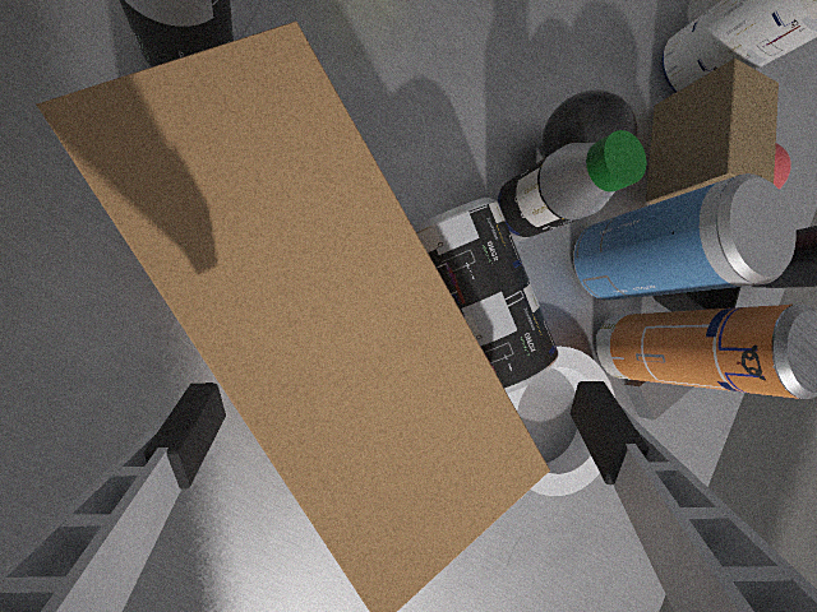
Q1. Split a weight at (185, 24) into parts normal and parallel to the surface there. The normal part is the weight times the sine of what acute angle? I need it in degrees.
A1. 0°

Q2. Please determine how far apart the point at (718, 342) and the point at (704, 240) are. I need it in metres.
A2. 0.063 metres

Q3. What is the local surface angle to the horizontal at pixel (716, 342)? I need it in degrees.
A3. 90°

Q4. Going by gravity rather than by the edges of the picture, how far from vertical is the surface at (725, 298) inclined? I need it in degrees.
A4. 0°

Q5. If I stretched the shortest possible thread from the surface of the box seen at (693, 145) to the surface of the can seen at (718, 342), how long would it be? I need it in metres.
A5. 0.109 metres

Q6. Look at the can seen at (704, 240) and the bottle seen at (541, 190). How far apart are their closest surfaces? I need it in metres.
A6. 0.038 metres

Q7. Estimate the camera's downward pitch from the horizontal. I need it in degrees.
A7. 70°

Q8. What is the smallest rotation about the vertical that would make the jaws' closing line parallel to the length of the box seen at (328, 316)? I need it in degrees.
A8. 58°

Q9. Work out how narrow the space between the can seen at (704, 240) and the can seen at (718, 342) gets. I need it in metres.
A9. 0.013 metres

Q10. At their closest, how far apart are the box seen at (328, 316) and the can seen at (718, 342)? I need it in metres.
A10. 0.143 metres

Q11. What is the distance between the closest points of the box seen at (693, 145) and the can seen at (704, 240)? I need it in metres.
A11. 0.046 metres

